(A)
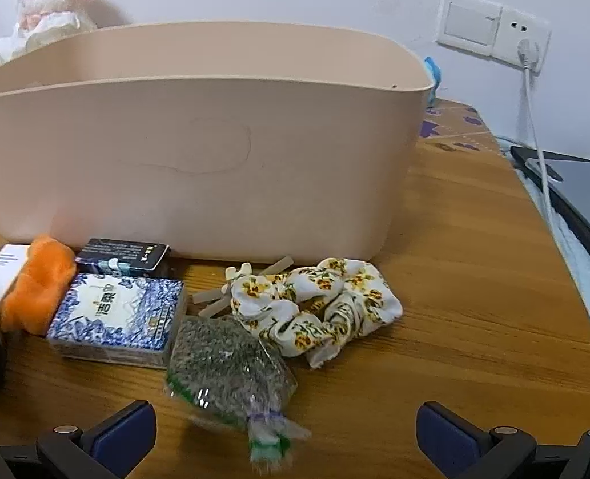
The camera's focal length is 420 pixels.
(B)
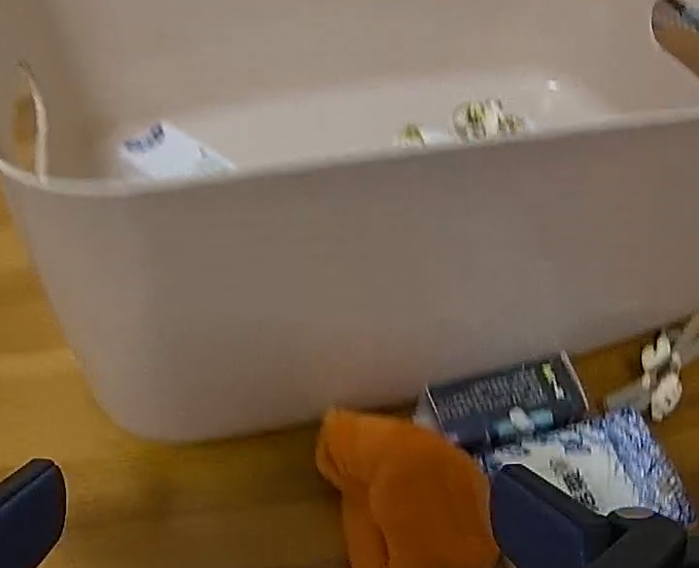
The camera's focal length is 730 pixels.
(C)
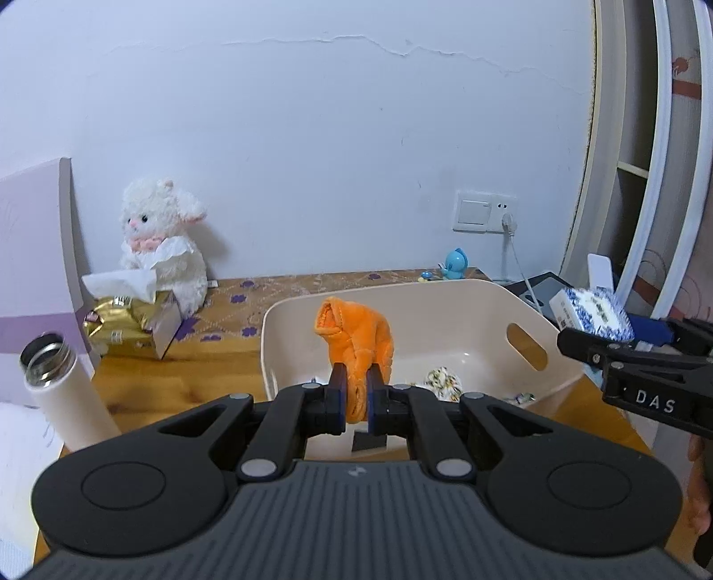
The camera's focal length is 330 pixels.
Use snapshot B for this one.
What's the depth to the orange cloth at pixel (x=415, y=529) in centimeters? 19.1
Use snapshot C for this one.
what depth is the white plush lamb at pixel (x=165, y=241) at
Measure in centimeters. 45.8
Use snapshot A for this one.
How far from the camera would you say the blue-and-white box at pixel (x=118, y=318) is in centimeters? 19.3
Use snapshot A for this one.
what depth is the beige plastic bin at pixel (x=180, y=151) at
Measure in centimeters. 20.1
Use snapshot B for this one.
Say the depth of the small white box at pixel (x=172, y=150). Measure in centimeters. 32.1
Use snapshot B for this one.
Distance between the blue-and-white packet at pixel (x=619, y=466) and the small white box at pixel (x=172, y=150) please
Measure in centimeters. 23.1
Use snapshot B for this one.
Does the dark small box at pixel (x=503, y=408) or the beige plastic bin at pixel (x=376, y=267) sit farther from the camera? dark small box
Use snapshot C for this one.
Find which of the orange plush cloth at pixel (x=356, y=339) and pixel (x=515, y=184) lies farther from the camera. pixel (x=515, y=184)
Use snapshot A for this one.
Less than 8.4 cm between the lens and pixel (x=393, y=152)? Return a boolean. False
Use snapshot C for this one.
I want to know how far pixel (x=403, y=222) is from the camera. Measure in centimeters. 66.9
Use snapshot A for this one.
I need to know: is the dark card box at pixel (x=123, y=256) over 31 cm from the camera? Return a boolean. False
